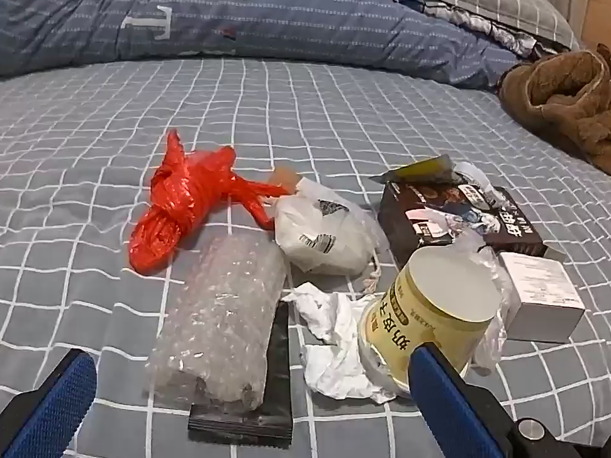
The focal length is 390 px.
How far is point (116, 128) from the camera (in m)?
0.537
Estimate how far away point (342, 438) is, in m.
0.208
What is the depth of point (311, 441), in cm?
20.7
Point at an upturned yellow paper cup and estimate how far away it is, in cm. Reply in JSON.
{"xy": [433, 319], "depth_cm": 19.2}
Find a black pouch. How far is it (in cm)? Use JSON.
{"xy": [248, 423], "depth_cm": 20.8}
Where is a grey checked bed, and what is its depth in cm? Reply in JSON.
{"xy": [15, 187], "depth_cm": 40.2}
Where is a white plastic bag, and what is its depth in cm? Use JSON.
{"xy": [319, 231], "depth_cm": 28.8}
